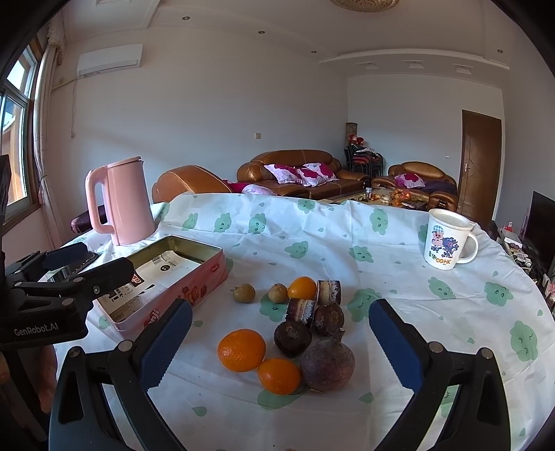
How do the round purple fruit seen at (327, 364) and the tablecloth seen at (312, 222) compare, which is closer to the camera?
the round purple fruit

Please tell me the depth of the surface at (249, 113) as seen from the camera.
265.1 centimeters

Is the big orange seen at (241, 349) further away from the camera than the surface at (277, 297)? Reply YES or NO.
NO

In this image, is the smaller orange seen at (278, 376) over 27 centimeters away from the camera? Reply YES or NO.
NO

Calculate the distance from the big orange seen at (241, 349) to the smaller orange seen at (278, 376).
4.2 centimeters

How far from the camera would you say the surface at (424, 122) is?
297.1 centimeters

What is the distance between the camera and the surface at (351, 406)?
13.7 centimeters

